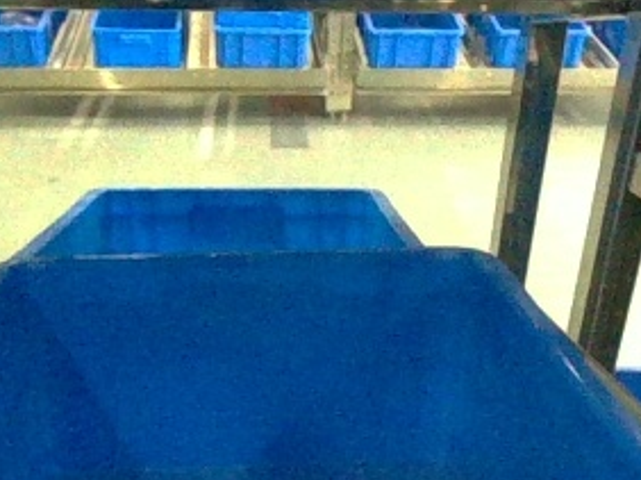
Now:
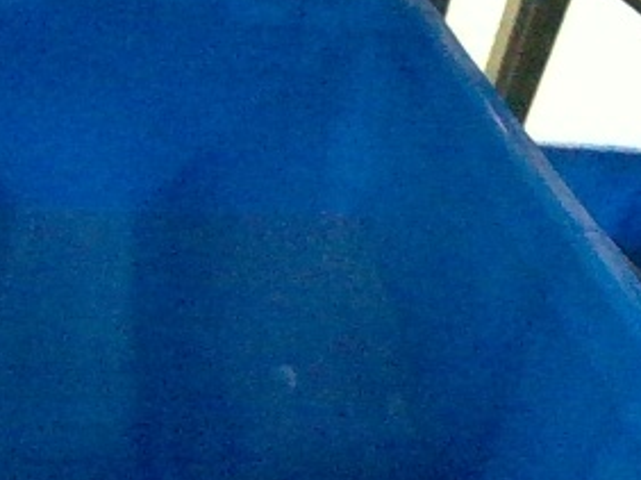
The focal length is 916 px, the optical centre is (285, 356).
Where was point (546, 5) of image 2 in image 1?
[623, 245]
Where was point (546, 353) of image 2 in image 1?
out of view
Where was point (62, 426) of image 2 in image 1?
out of view
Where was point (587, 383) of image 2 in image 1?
out of view
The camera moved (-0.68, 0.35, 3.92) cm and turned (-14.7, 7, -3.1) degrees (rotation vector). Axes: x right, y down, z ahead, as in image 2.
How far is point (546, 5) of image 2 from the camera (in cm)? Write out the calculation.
Match in image 1: (623, 245)
Lens distortion: small
With the camera's turn undone = (623, 245) rotated by (14.7, -7, 3.1) degrees = (529, 19)
Shift in x = 529 - 546 = -17 px
Pixels from centre = 529 - 285 = 244 px
Depth = (focal length * move right - pixels from centre * move ahead) / shift = (916 * (-0.68) - 244 * 3.92) / (-17) = (-622.88 - 956.48) / (-17) = -1579.36 / (-17) = 92.9 cm
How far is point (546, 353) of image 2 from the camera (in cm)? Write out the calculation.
Match in image 1: out of view, so can't triangulate
Estimated depth ~ 34.4 cm
